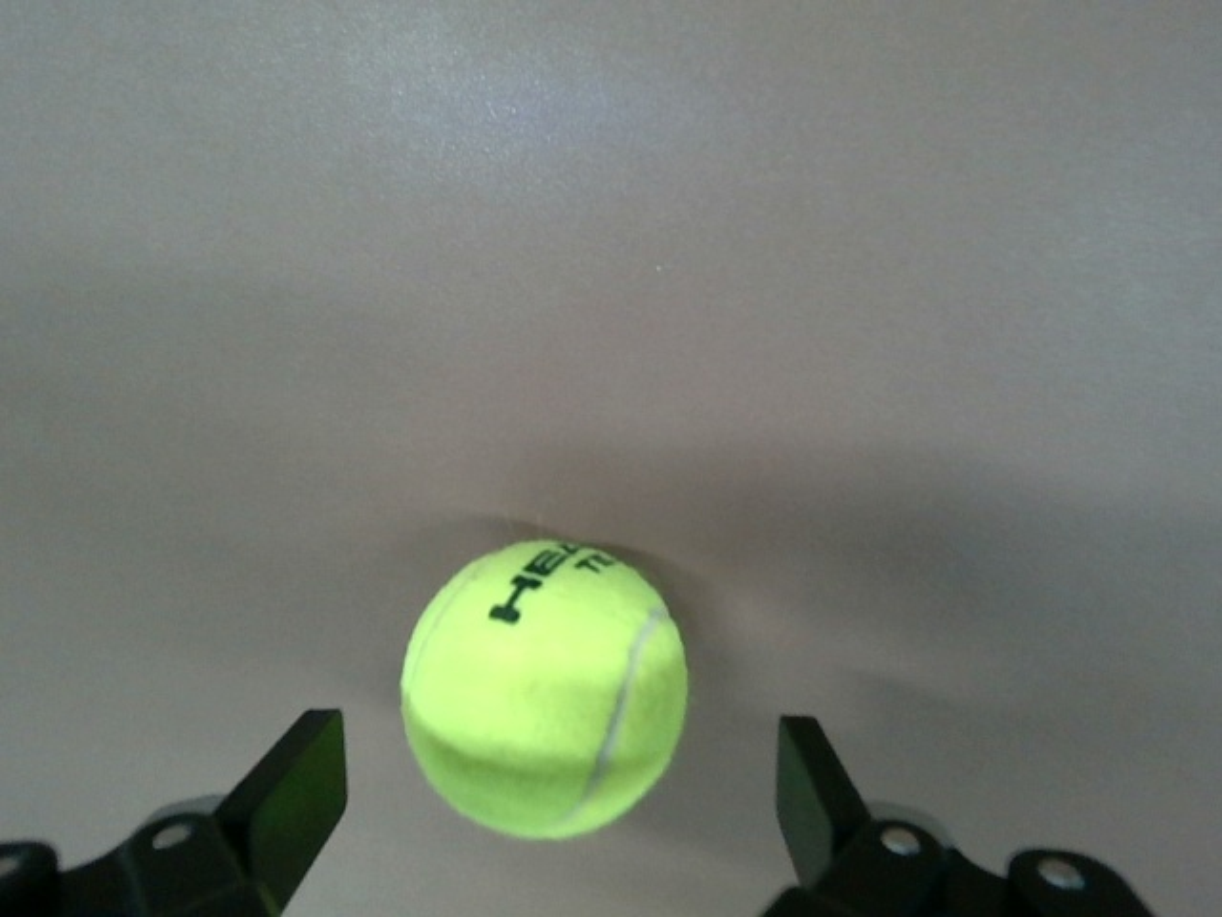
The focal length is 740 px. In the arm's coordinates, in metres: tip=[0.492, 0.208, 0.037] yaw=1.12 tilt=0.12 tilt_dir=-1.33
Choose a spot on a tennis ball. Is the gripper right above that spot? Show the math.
Tennis ball: pixel (545, 667)
Going straight down, the gripper lands at: (567, 730)
Gap right in the image ≈ -0.001 m
Gap up in the image ≈ 0.025 m
Image right, in the arm's axes = (cos(yaw), sin(yaw)) = (cos(1.12), sin(1.12)) = (0.436, 0.900)
Image up, in the arm's axes = (-sin(yaw), cos(yaw)) = (-0.900, 0.436)
Move = gap right * image right + gap up * image up = -0.001 * (0.436, 0.900) + 0.025 * (-0.900, 0.436) = (-0.023, 0.010) m
Goal = tip + move = (0.492, 0.208) + (-0.023, 0.010) = (0.469, 0.218) m
Length of the move = sqrt((-0.023)^2 + 0.010^2) = 0.025 m
Lined up (within 0.02 m)? 0.025 >= 0.02, so no
